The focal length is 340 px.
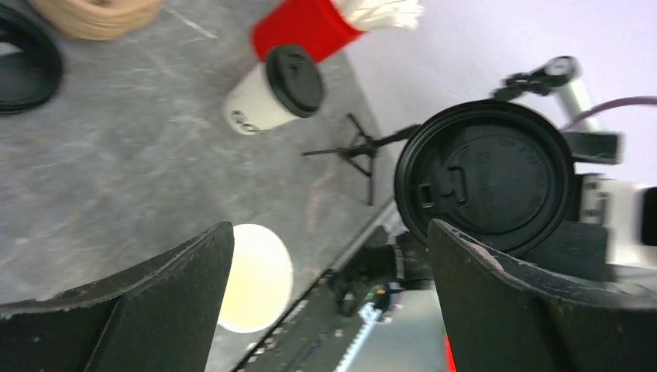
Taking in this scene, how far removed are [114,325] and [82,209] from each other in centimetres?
29.0

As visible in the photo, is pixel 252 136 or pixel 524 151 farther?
pixel 252 136

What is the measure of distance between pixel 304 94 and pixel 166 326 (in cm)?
33.1

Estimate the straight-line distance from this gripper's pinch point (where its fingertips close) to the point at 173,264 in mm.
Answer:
69

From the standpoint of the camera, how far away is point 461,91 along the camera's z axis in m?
0.69

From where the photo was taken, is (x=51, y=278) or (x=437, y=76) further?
(x=437, y=76)

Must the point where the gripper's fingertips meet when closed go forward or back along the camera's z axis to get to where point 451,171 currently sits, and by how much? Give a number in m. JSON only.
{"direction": "forward", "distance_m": 0.048}

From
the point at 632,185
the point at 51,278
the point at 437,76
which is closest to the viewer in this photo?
the point at 632,185

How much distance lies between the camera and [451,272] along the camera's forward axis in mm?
118

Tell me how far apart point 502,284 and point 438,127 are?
13.1 centimetres

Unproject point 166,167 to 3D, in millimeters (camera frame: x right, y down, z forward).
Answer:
(-182, -22, 363)

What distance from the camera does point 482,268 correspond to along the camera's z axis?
0.306 feet

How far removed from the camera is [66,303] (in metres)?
0.07

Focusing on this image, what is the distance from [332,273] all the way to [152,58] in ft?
1.24

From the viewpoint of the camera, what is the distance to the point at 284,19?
477 millimetres

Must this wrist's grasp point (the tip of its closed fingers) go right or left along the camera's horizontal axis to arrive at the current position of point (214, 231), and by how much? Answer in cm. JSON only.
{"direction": "left", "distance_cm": 4.4}

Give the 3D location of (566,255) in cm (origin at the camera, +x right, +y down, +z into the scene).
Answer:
(16.2, 4.7, 23.0)

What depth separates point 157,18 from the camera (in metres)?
0.40

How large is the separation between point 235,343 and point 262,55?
1.321 feet

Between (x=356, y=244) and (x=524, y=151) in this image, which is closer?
(x=524, y=151)

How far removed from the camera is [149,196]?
1.125ft

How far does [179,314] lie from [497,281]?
8.7cm

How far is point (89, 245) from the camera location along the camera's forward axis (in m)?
0.29

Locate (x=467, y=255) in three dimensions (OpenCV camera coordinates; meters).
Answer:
(0.042, 0.021, 0.104)

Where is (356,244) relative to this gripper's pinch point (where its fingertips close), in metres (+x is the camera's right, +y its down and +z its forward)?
(0.041, 0.082, 0.438)

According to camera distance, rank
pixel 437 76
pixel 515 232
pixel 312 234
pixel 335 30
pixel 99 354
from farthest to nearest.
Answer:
pixel 437 76 → pixel 312 234 → pixel 335 30 → pixel 515 232 → pixel 99 354

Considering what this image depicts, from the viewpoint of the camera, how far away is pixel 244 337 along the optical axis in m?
0.38
